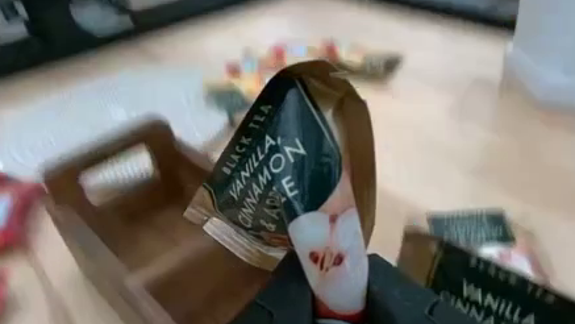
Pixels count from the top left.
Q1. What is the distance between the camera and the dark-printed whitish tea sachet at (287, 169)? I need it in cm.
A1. It's roughly 8.8 centimeters from the lens.

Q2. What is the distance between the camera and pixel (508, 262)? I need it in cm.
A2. It's roughly 21.0 centimeters from the lens.

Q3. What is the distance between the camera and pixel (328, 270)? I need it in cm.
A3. It's roughly 8.1 centimeters from the lens.

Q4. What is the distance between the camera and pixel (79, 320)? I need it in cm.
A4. It's roughly 20.8 centimeters from the lens.

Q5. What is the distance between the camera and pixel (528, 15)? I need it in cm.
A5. It's roughly 34.6 centimeters from the lens.

